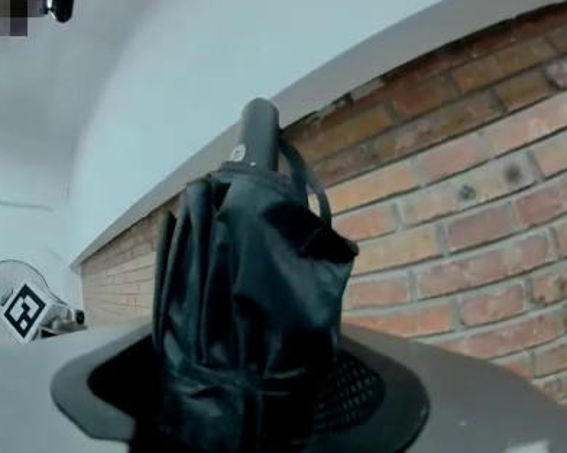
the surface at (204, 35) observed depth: 450 mm.
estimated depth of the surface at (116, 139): 780 mm.
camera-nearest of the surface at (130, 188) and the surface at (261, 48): The surface at (261, 48).
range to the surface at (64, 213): 1691 mm.
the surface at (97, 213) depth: 879 mm.
